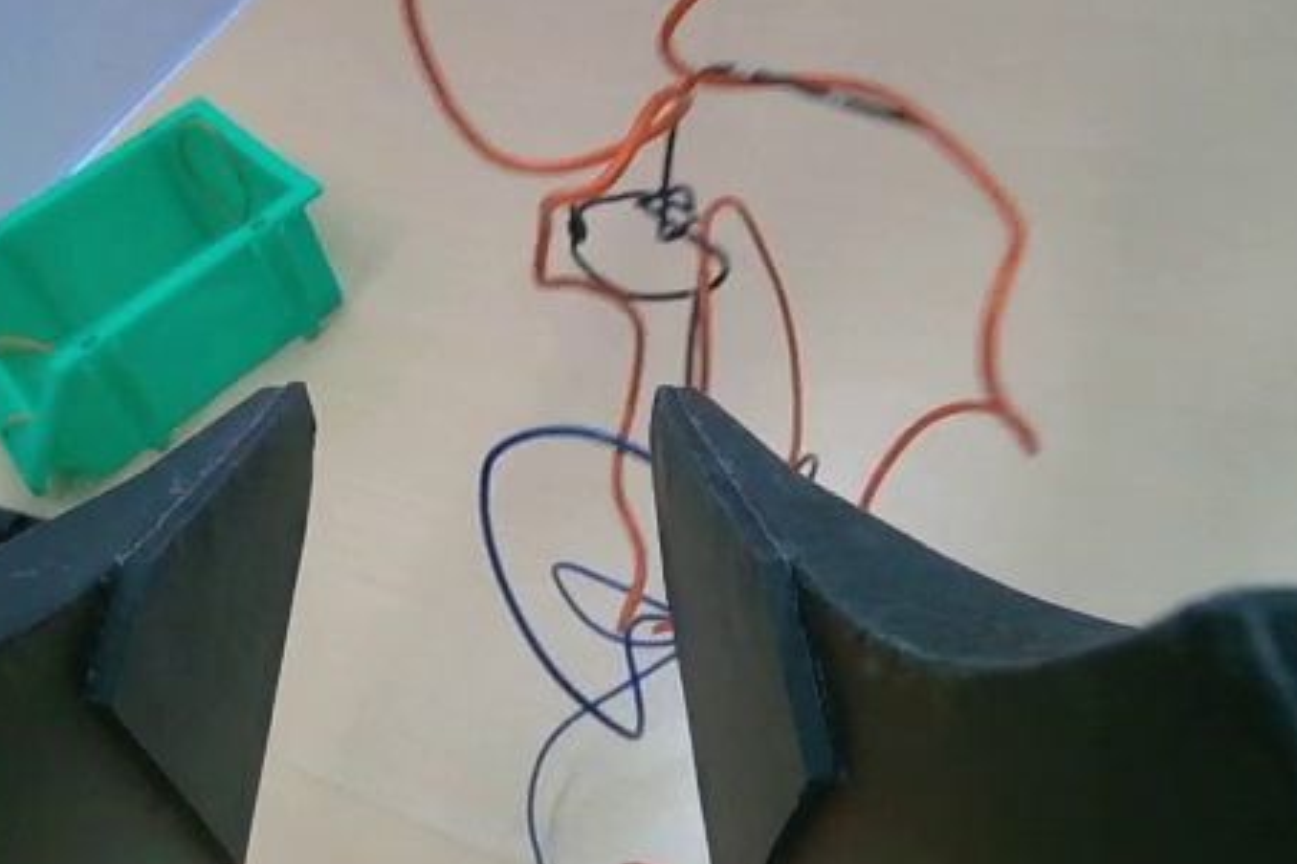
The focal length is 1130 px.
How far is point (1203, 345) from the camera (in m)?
0.456
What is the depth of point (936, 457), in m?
0.444
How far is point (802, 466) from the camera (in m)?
0.455
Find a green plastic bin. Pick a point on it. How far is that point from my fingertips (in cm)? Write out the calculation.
Where the fingertips would meet: at (477, 405), depth: about 14.9 cm
Green plastic bin: at (159, 311), depth: about 49.0 cm
Ahead = object depth - fingertip depth = 49.0 - 14.9 = 34.1 cm
Right of the fingertips: about -15.3 cm
Down from the fingertips: about -0.4 cm
Total distance = sqrt(ahead^2 + right^2 + down^2) = sqrt(34.1^2 + (-15.3)^2 + (-0.4)^2) = 37.4 cm
